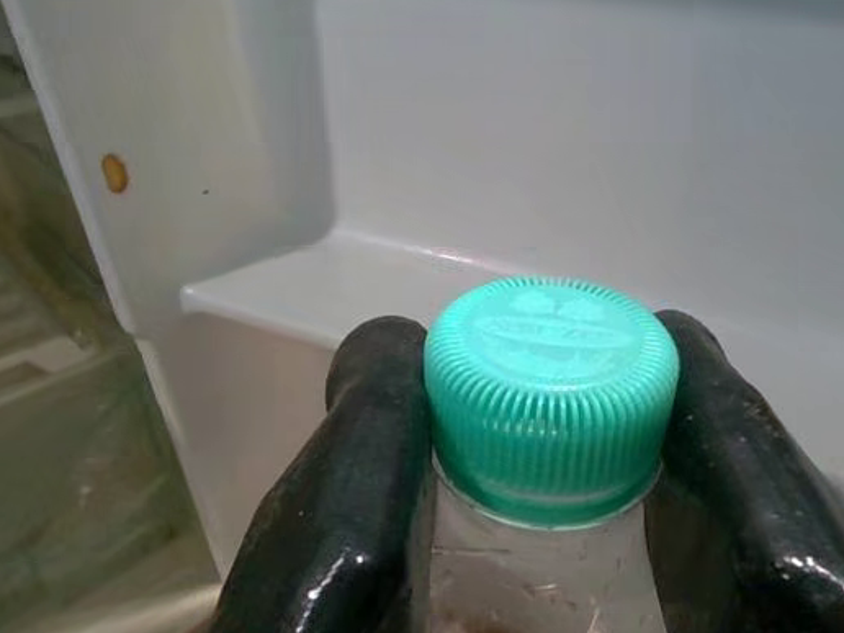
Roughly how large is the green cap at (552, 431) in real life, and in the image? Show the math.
Real size ≈ 3.2 cm
Opposite edges: (552, 278), (552, 527)
Apparent size = 527 - 278 = 249 px
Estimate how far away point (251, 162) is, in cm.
27.0
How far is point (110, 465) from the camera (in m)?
0.516
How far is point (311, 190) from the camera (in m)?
0.282
